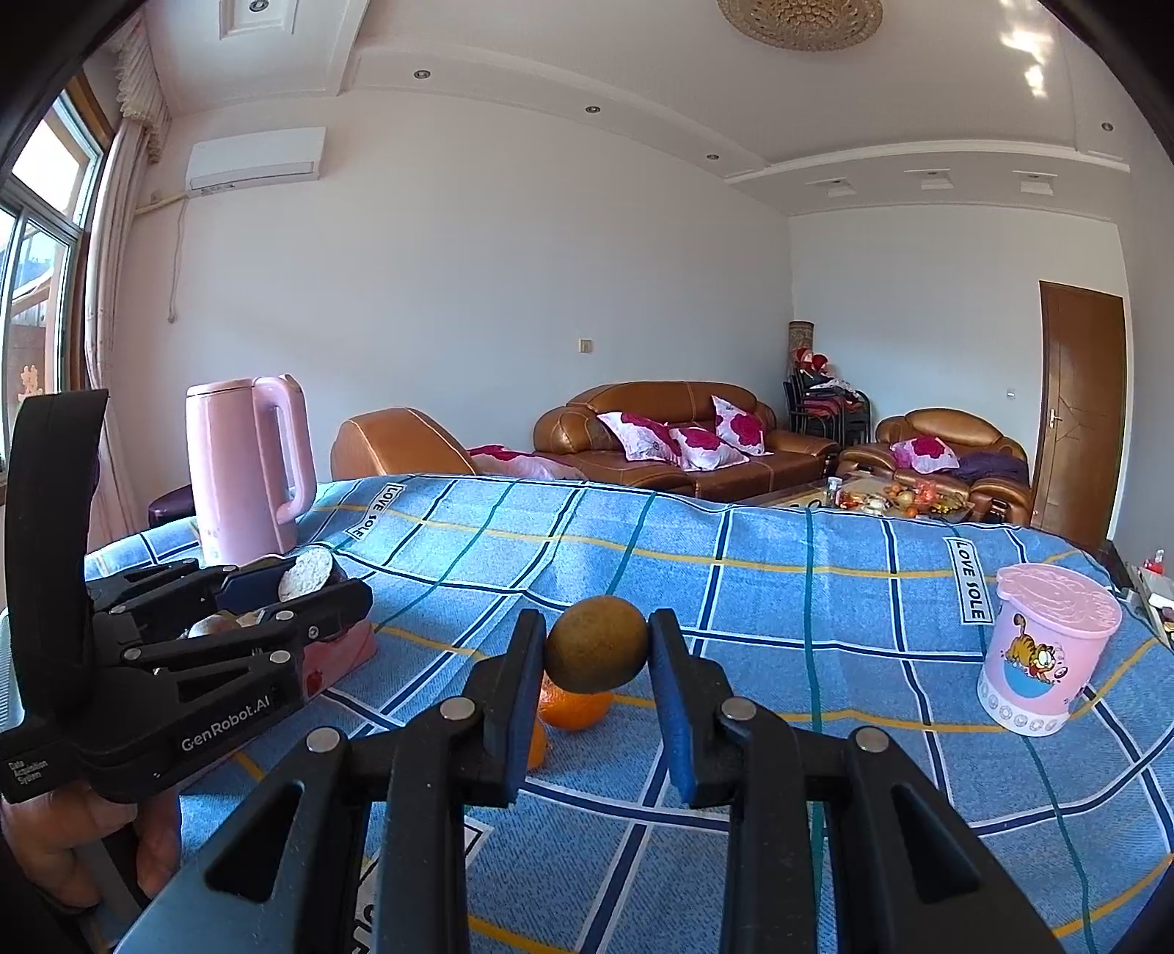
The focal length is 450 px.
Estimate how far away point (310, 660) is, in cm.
22.8
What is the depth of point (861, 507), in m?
1.577
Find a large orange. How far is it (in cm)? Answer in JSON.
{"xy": [564, 710], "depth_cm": 21.2}
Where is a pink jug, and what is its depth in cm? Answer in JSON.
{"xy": [246, 511], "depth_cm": 40.2}
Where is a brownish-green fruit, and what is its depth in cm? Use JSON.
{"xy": [596, 647], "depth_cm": 10.9}
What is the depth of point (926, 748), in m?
0.169
